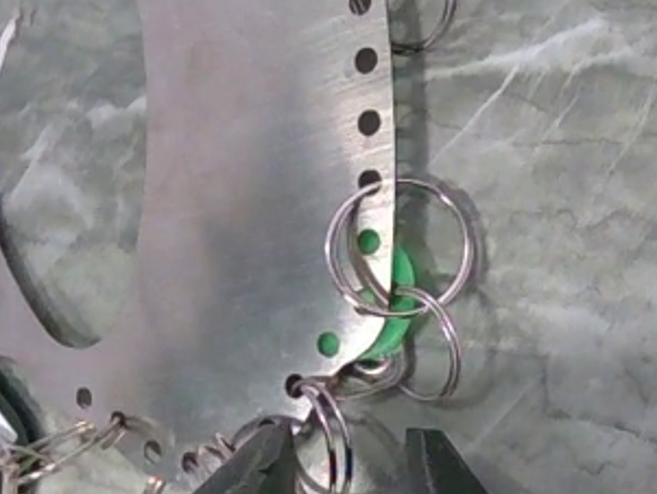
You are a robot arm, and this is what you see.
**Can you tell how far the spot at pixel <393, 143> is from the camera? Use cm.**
15.4 centimetres or so.

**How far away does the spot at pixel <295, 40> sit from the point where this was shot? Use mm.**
That's 166 millimetres.

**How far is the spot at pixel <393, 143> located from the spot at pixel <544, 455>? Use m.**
That's roughly 0.055 metres.

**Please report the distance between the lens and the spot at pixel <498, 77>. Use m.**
Depth: 0.150 metres.

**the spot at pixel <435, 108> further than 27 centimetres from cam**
No

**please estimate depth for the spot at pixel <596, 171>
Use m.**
Roughly 0.141 metres from the viewpoint.

